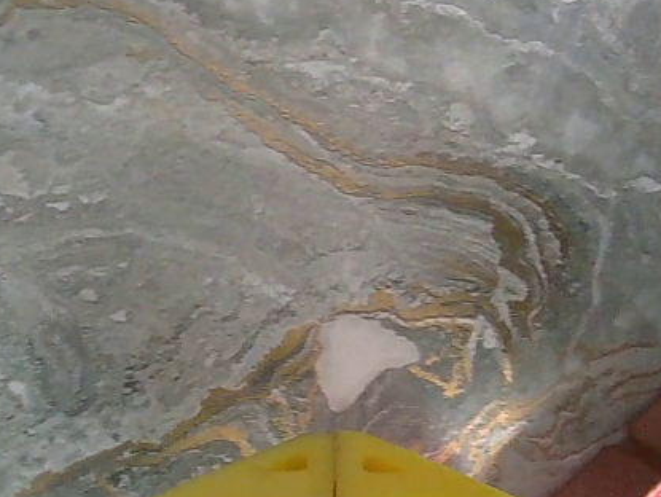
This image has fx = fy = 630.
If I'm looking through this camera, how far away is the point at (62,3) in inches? Depth: 4.3 inches.
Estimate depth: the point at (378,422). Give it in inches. Roughly 5.2 inches from the viewpoint.
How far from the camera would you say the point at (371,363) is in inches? 5.1 inches or so.
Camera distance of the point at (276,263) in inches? Estimated at 4.9 inches.
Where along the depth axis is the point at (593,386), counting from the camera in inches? Roughly 5.6 inches from the viewpoint.
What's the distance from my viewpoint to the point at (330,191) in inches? It's about 4.9 inches away.
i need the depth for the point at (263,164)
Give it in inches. 4.8 inches from the camera.
